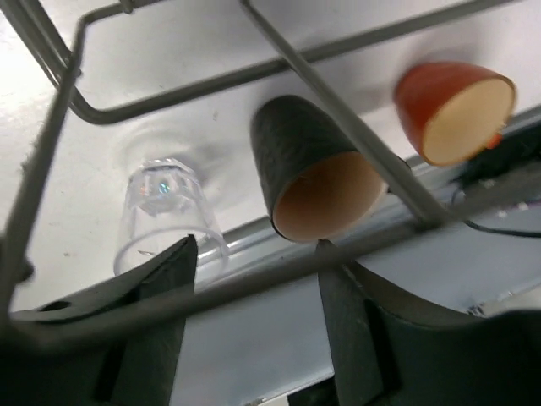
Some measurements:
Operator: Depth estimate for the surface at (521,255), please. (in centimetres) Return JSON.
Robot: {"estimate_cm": 56.1}
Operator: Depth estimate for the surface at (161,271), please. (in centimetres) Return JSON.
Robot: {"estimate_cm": 10.3}
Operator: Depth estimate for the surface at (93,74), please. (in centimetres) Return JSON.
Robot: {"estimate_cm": 17.3}
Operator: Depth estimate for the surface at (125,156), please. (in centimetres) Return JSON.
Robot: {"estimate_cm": 21.2}
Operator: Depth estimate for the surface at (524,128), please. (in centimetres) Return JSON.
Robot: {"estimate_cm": 31.5}
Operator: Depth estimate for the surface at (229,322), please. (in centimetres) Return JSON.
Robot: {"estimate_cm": 40.9}
